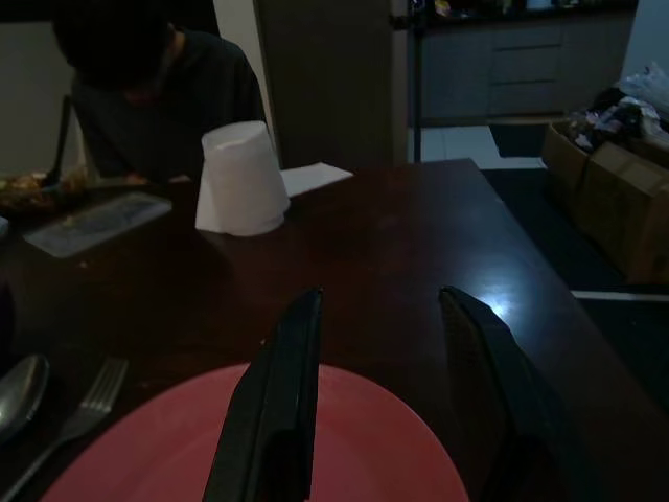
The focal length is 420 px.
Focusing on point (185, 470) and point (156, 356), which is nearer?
point (185, 470)

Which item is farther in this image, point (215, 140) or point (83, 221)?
point (83, 221)

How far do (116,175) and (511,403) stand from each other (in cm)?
110.9

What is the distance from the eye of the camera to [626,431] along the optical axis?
0.232 meters

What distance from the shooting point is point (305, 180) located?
0.657 meters

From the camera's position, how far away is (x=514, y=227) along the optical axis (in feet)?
1.490

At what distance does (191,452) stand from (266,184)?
31.2 centimetres

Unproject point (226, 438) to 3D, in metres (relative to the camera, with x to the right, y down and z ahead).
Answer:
(-0.017, 0.031, 0.066)

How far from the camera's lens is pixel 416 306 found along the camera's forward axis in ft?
1.164

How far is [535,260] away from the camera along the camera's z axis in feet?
1.286

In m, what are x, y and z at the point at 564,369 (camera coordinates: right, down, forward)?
(0.151, 0.083, 0.276)

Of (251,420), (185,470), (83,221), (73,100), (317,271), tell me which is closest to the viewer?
(251,420)

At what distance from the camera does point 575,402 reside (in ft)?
0.828

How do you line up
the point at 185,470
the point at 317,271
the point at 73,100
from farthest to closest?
the point at 73,100 → the point at 317,271 → the point at 185,470

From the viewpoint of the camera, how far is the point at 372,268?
418mm

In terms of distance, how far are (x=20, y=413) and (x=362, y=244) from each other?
0.321m

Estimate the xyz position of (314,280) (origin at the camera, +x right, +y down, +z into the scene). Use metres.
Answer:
(-0.019, 0.037, 0.411)

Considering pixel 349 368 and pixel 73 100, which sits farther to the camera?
pixel 73 100

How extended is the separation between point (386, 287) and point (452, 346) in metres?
0.288

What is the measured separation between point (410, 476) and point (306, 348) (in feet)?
0.547

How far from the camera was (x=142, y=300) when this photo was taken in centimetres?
41.0

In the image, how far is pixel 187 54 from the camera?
0.902m

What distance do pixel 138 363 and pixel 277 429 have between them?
30.7 cm
